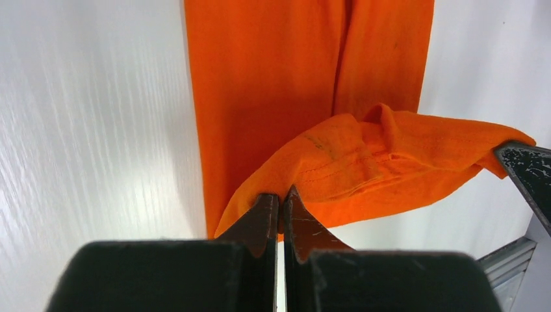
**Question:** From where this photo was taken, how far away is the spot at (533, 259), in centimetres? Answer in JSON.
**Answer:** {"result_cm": 61.8}

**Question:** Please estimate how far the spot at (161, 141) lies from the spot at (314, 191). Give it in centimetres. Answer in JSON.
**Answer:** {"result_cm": 10.7}

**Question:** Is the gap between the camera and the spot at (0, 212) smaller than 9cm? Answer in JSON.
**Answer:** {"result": false}

